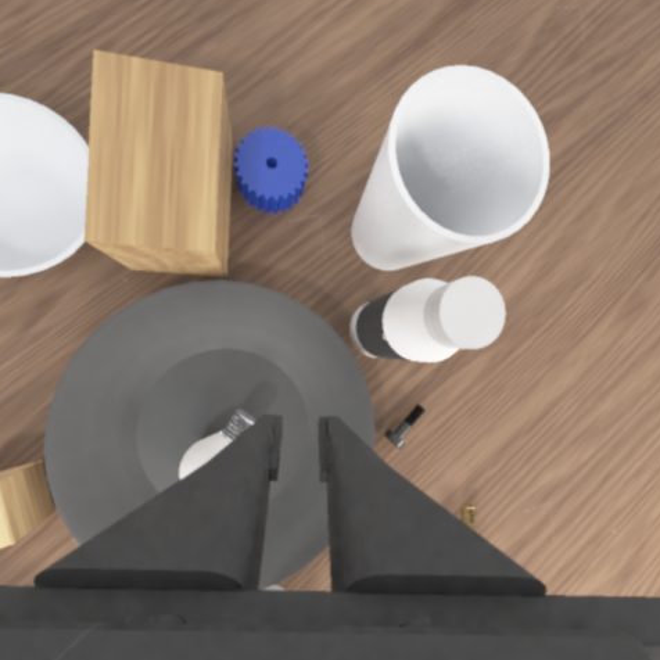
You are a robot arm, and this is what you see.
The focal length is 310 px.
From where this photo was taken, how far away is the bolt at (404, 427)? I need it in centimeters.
22.6
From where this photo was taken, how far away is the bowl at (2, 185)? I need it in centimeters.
18.5
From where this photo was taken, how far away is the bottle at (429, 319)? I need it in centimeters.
13.8
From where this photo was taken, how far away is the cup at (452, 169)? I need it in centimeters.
20.3
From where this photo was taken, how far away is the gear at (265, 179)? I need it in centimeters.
20.4
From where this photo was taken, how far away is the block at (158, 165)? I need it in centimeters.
15.7
